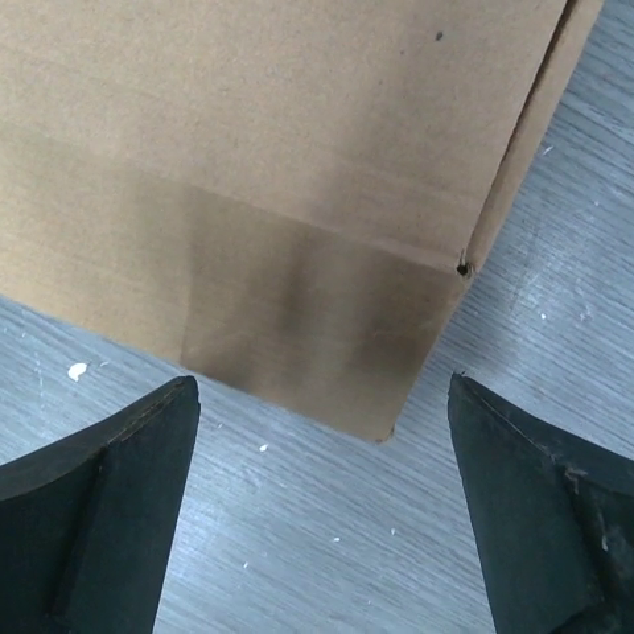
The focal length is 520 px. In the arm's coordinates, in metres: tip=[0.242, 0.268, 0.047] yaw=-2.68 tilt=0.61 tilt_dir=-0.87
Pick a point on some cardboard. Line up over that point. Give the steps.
Cardboard: pixel (258, 192)
Going straight down, the gripper lands at: (318, 385)
Offset right in the image ~ -0.006 m
Offset up in the image ~ 0.055 m
Image right, in the arm's axes = (cos(yaw), sin(yaw)) = (cos(-2.68), sin(-2.68)) = (-0.895, -0.445)
Image up, in the arm's axes = (-sin(yaw), cos(yaw)) = (0.445, -0.895)
Move = offset right * image right + offset up * image up = -0.006 * (-0.895, -0.445) + 0.055 * (0.445, -0.895) = (0.030, -0.047) m
New position = tip + move = (0.242, 0.268) + (0.030, -0.047) = (0.272, 0.221) m
Length of the move = sqrt(0.030**2 + (-0.047)**2) = 0.056 m
Lined up before the move (within 0.02 m)? 0.056 >= 0.02, so no
